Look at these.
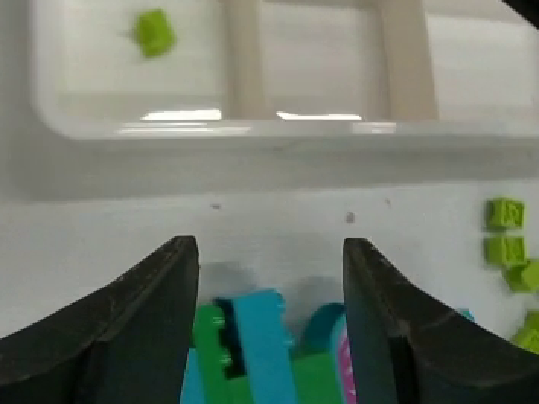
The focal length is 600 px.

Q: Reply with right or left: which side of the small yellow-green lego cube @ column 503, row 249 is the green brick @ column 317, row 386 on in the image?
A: left
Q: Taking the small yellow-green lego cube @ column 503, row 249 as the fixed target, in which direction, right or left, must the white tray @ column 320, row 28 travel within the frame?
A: right
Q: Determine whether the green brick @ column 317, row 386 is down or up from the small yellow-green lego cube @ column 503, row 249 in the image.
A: down
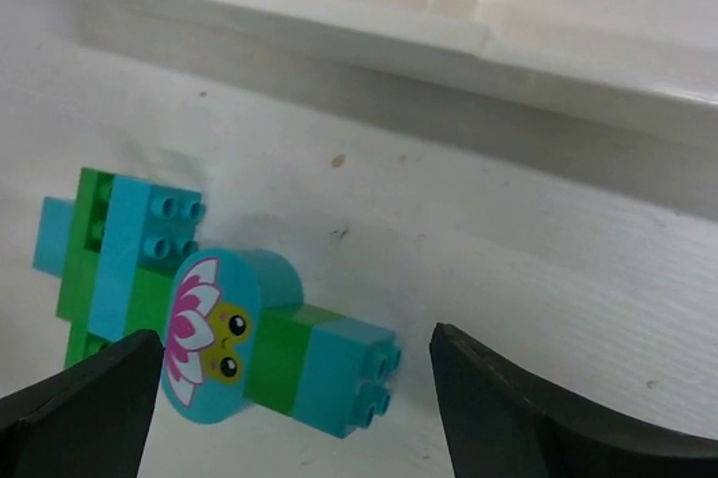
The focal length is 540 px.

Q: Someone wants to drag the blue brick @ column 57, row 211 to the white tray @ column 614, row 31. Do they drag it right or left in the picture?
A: right
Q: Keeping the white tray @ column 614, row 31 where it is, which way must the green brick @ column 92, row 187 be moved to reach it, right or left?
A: right
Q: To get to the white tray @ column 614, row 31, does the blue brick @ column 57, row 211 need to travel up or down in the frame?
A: up
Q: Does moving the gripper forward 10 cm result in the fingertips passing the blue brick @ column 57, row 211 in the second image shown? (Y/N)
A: Y
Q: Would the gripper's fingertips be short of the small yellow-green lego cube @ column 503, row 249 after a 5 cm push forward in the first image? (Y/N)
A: Y
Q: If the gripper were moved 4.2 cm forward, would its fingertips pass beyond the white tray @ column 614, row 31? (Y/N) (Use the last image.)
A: N
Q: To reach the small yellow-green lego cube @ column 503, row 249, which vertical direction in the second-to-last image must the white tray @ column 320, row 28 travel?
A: down
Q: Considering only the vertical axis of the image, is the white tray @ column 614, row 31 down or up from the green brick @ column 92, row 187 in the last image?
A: up
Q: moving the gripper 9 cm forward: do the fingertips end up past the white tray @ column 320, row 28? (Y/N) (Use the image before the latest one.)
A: N
